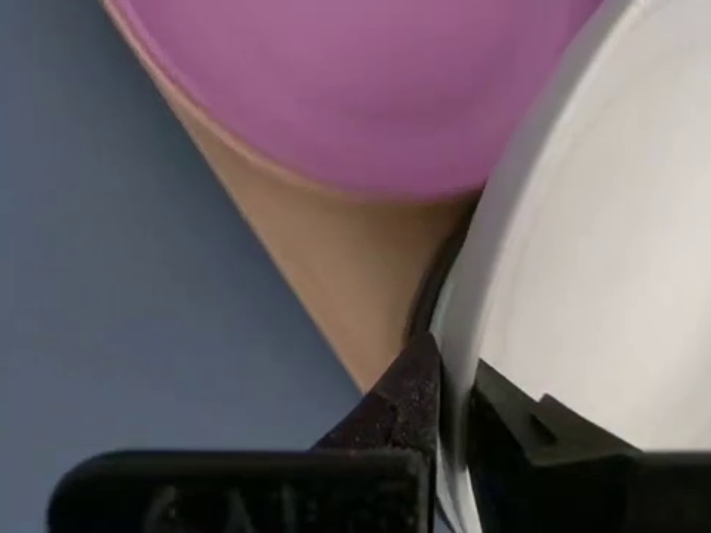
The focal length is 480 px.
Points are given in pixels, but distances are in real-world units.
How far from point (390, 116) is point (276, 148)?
0.160ft

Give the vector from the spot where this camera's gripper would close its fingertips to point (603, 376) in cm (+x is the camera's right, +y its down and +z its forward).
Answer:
(6.0, 1.6, 4.0)

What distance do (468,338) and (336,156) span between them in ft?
0.339

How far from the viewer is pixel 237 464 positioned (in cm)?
3.6

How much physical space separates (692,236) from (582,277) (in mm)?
53

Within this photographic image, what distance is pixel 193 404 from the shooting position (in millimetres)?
231

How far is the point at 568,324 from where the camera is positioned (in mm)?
132

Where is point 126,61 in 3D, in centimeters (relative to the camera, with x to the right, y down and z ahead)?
(-9.8, -8.8, 21.4)

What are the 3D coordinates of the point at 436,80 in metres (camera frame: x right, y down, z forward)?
(0.032, -0.073, 0.186)

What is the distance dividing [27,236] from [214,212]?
73 mm

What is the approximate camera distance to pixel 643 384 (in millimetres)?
159

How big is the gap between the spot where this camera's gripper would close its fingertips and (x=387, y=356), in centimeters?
11.1

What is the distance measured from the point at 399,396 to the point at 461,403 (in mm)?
14

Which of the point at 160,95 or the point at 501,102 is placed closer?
the point at 501,102

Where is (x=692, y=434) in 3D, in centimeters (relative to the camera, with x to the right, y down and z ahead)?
(12.8, 6.4, 17.2)

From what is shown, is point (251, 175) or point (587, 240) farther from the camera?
point (251, 175)

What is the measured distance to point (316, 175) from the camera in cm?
16.4

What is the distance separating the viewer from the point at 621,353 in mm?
150

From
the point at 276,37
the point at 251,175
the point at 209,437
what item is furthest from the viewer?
the point at 209,437

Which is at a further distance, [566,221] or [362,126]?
[362,126]

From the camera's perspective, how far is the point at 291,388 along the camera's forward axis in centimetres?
24.5

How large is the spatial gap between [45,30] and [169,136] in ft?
0.196

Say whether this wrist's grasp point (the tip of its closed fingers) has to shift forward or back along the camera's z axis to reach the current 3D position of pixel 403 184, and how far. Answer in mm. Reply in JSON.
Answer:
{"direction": "forward", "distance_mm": 66}

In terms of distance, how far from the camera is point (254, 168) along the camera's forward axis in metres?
0.192

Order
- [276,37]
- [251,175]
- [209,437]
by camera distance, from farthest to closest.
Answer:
[209,437]
[251,175]
[276,37]

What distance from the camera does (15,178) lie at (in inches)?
8.03

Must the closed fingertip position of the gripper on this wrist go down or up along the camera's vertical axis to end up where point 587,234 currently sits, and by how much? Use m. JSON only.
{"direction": "up", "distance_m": 0.028}
